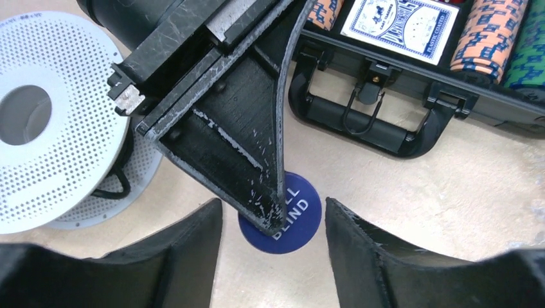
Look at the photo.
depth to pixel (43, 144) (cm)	22.8
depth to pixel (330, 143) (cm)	26.8
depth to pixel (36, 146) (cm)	22.8
